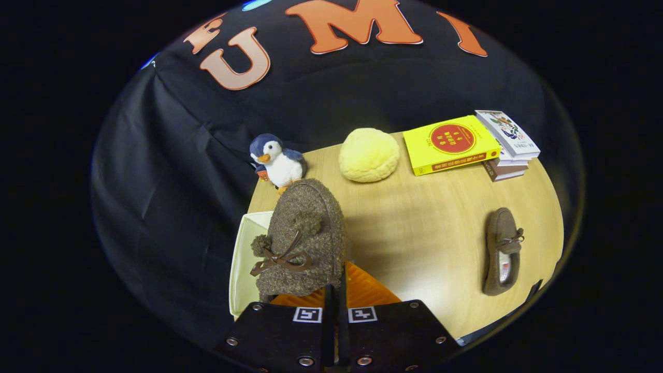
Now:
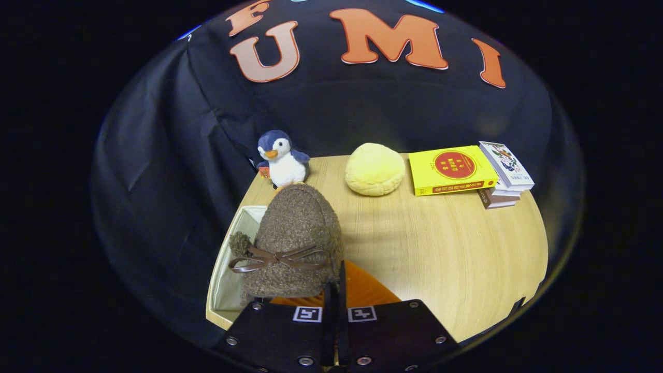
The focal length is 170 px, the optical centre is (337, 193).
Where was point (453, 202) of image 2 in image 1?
[457, 178]
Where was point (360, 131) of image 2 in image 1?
[349, 118]
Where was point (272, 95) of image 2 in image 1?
[256, 98]
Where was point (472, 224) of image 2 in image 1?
[479, 200]
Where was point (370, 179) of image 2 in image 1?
[364, 166]
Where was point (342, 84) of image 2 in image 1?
[319, 75]
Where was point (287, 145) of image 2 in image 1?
[278, 147]
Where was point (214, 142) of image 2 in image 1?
[213, 155]
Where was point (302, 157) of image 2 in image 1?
[295, 155]
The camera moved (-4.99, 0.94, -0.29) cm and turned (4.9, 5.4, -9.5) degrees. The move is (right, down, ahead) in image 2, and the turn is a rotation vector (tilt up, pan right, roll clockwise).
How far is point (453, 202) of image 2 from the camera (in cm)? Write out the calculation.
Same point in image 1: (457, 178)
Lens distortion: too large to triangulate
Depth ≈ 41.2 cm
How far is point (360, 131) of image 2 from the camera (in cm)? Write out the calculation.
Same point in image 1: (349, 118)
Lens distortion: too large to triangulate
Depth ≈ 65.0 cm
